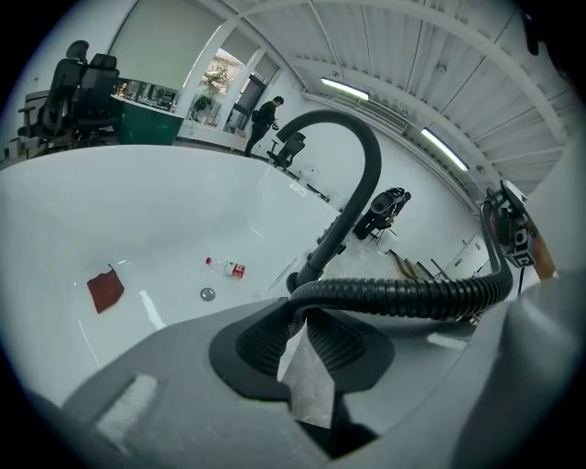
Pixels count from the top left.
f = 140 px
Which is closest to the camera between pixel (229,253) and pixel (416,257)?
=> Pixel (229,253)
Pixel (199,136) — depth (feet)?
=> About 7.3 ft
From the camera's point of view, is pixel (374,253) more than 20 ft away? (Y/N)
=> N
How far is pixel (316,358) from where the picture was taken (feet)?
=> About 2.0 ft
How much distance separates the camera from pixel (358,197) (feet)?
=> About 0.6 ft
